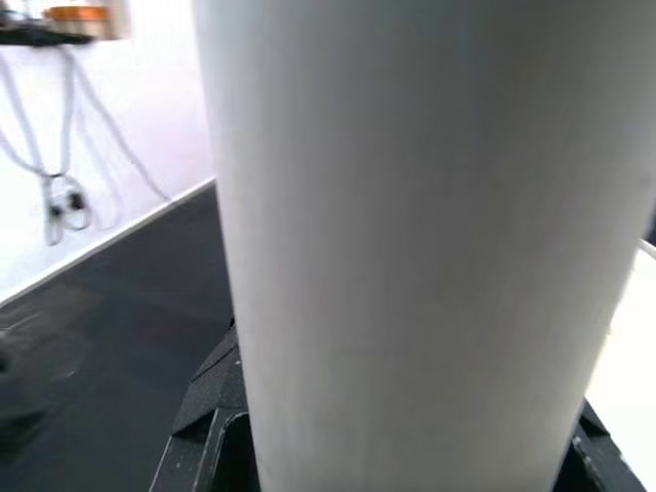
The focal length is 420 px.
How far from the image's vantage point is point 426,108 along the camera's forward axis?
0.041m

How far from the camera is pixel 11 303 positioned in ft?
1.663

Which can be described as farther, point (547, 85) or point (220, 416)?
point (220, 416)

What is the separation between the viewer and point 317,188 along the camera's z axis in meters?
0.046

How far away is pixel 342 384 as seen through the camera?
0.054 meters

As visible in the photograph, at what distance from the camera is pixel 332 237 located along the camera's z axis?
0.048 meters

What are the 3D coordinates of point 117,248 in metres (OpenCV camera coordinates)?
(-0.323, 0.010, 0.633)

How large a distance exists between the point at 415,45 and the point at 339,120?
0.010 metres

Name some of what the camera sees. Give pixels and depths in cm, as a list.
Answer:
- leg [410,205]: 4.4 cm

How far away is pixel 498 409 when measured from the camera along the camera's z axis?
54 mm

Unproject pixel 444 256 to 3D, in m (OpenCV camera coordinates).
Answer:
(0.013, 0.002, 0.046)

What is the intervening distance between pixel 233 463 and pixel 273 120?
4.9cm

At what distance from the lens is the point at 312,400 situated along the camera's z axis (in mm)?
57

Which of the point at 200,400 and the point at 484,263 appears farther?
the point at 200,400

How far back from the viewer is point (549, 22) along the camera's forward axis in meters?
0.038

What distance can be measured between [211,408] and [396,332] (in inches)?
1.33
